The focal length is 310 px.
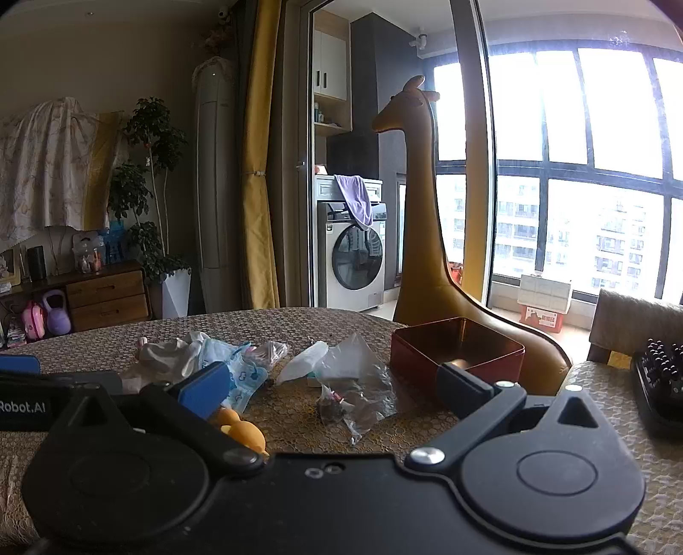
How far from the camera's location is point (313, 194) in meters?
1.860

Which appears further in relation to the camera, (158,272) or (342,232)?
(342,232)

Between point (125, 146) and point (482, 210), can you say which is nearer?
point (482, 210)

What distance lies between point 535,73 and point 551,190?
1007 millimetres

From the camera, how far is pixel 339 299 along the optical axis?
7.261 ft

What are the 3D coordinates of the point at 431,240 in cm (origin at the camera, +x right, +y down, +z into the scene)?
(30.6, -16.0, 97.5)

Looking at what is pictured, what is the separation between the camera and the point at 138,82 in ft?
4.789

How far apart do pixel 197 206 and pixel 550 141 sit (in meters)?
2.615

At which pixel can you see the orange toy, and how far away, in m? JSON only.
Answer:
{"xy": [241, 429], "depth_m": 0.343}

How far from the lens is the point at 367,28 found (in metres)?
2.025

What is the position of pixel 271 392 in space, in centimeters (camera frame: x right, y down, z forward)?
(-10.3, 16.2, 48.2)

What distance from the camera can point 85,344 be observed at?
0.599m

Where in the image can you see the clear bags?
(357, 390)

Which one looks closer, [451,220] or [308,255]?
[308,255]

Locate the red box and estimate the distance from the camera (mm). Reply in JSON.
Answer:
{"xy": [457, 348], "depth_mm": 617}

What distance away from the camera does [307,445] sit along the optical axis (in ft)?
1.206

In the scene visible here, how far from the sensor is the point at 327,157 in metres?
2.687

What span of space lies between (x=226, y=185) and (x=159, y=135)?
0.574 metres

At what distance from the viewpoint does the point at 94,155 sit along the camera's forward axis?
1415 mm

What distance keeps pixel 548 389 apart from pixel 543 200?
6.616 feet
